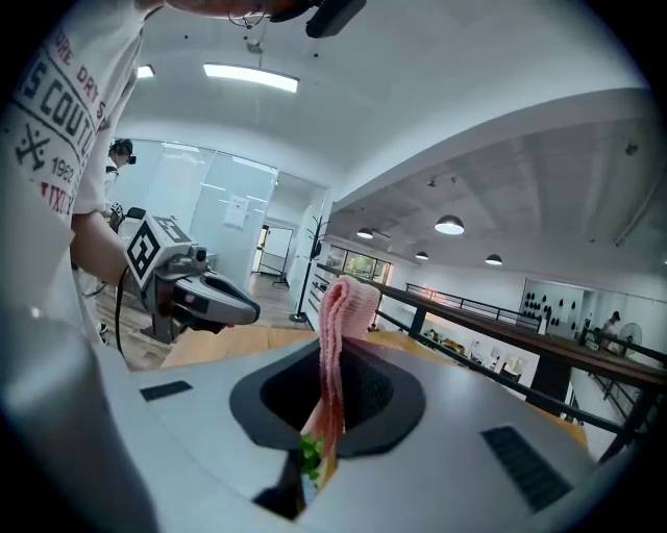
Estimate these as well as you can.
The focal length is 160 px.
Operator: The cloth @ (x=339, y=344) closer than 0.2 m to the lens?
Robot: yes
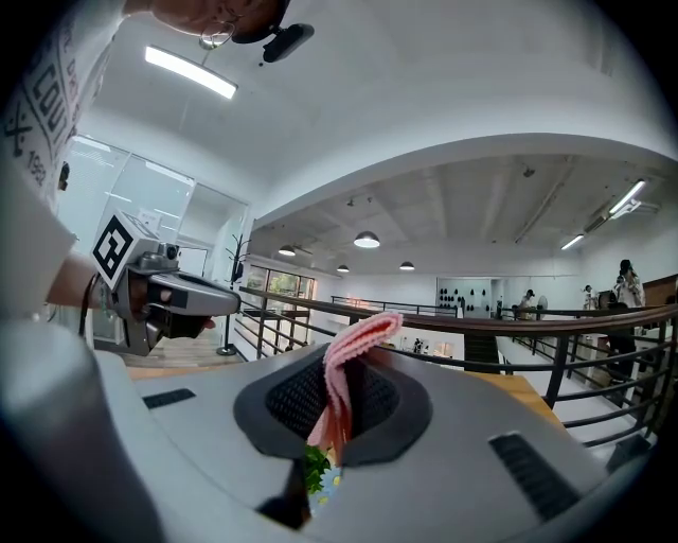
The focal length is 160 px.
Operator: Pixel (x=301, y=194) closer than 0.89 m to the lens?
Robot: no
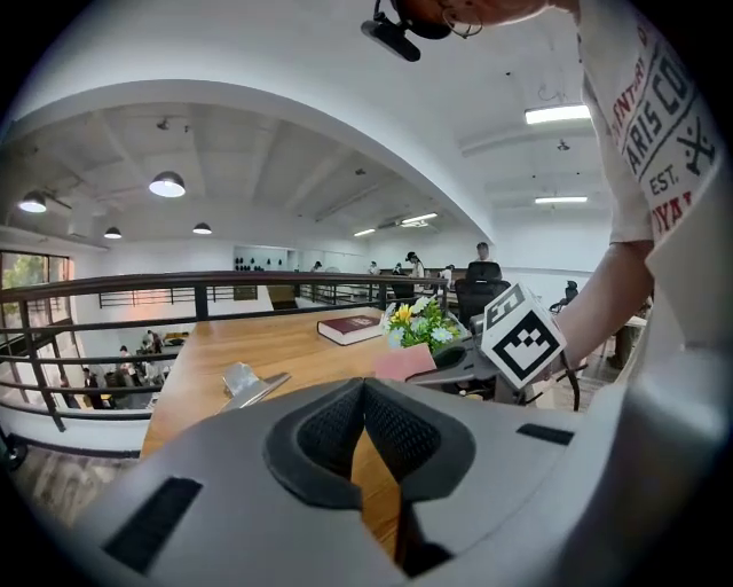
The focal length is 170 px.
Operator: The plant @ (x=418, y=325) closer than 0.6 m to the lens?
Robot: yes
